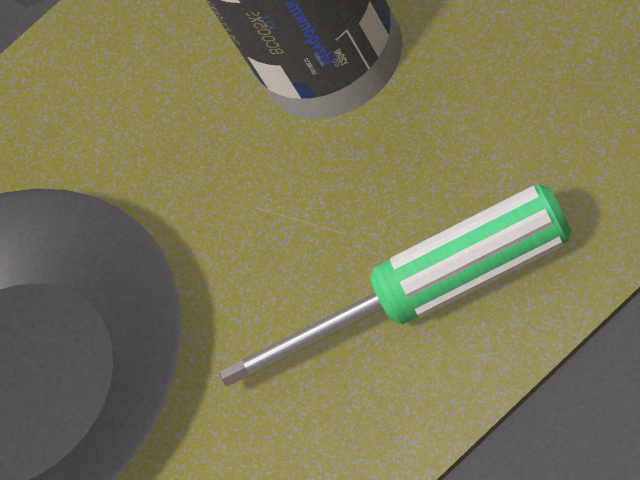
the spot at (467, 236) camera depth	838 millimeters
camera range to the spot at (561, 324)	834 millimeters
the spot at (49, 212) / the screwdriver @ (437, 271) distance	175 millimeters
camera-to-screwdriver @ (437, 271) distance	836 millimeters
